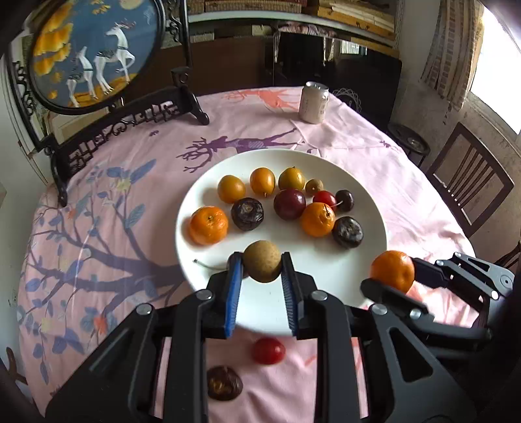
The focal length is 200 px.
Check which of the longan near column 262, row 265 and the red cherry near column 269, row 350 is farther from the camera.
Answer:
The red cherry
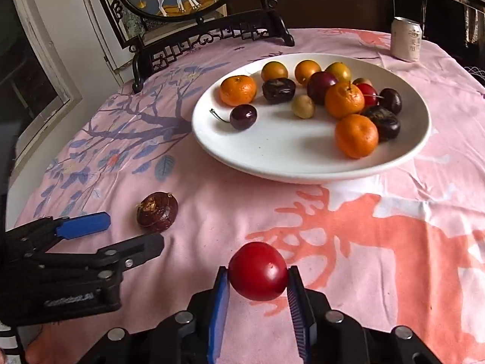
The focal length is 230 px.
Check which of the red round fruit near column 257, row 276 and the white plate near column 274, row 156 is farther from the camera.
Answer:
The white plate
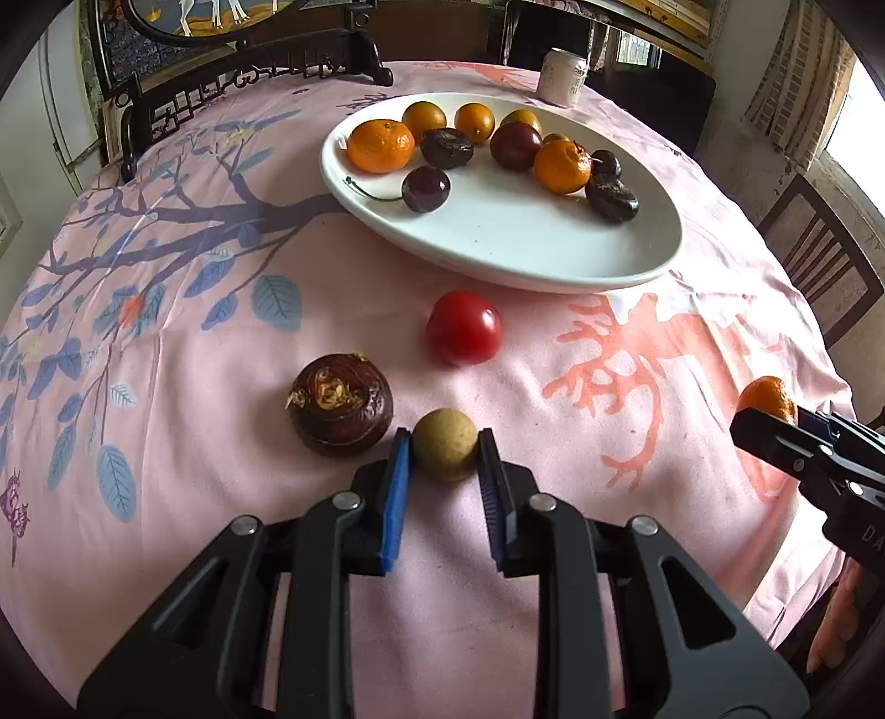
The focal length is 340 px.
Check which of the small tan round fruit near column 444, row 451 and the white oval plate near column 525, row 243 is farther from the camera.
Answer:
The white oval plate
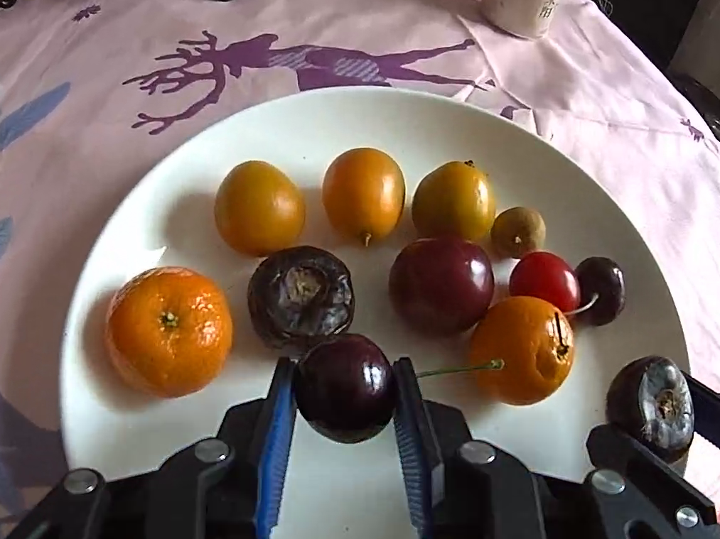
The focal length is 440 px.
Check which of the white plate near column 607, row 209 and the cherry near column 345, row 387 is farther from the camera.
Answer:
The white plate
